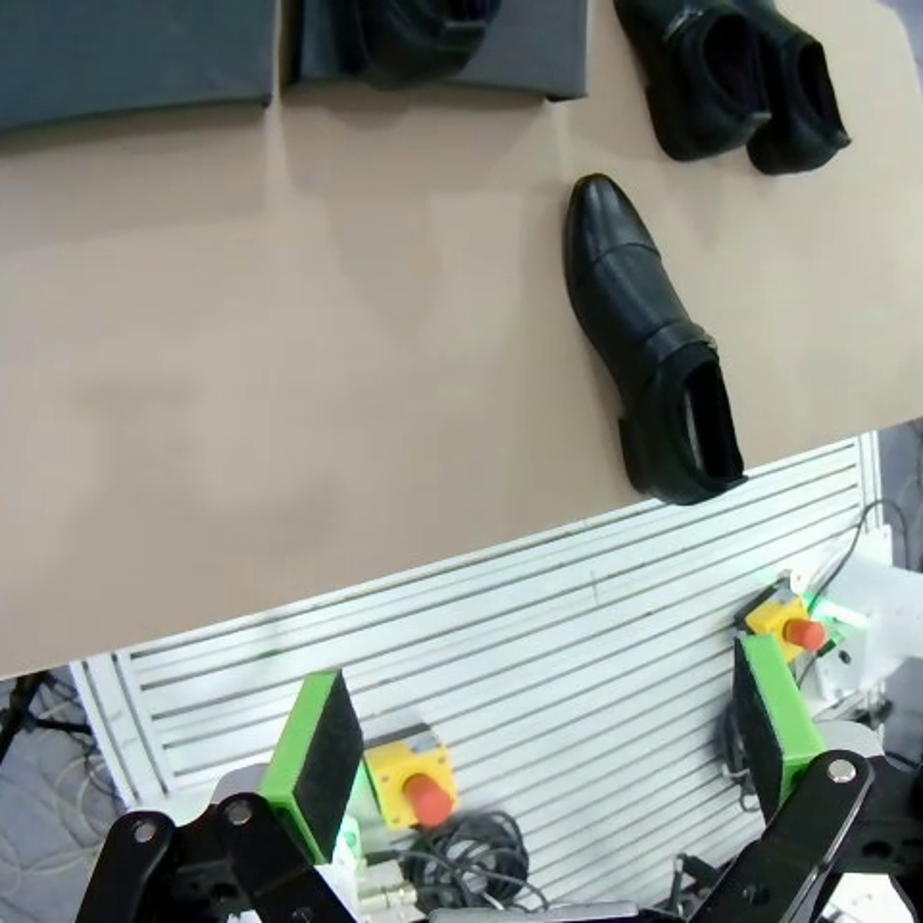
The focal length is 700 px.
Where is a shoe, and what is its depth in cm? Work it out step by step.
Position in the image: (677, 433)
Opposite edges: (593, 175), (701, 499)
Apparent span = sqrt((701 - 593)^2 + (499 - 175)^2) = 342 px
Physical span ≈ 27.2 cm
Distance from the camera = focal length * physical span / apparent span = 700 * 27.2 / 342 = 55.7 cm
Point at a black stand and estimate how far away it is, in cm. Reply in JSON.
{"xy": [24, 693], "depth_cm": 76.3}
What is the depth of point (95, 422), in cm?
38.8
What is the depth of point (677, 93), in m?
0.530
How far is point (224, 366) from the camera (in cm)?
42.8
